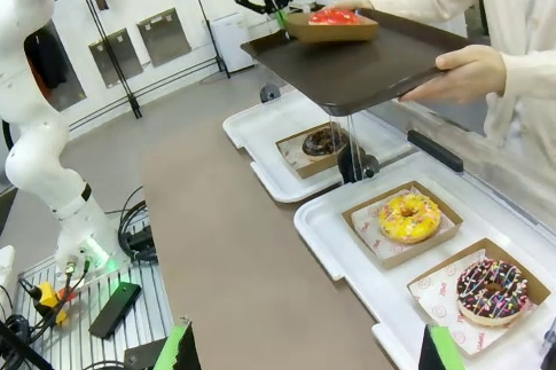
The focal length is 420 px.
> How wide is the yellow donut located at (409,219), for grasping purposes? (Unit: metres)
about 0.096 metres
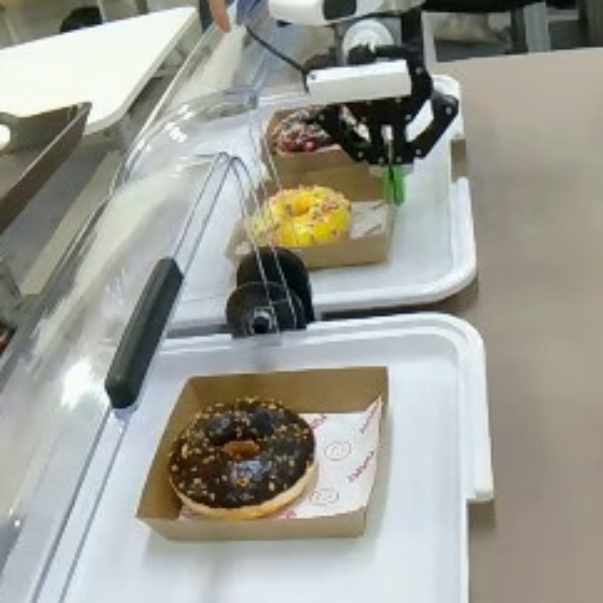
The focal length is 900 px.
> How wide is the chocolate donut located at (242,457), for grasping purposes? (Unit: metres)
about 0.090 metres
